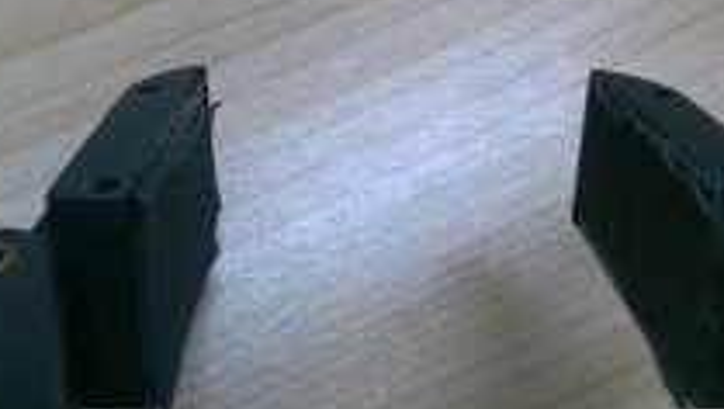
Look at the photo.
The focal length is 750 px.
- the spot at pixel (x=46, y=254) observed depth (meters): 0.07
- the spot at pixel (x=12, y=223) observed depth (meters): 0.11
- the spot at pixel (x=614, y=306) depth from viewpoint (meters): 0.12
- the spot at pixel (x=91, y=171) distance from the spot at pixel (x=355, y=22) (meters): 0.07
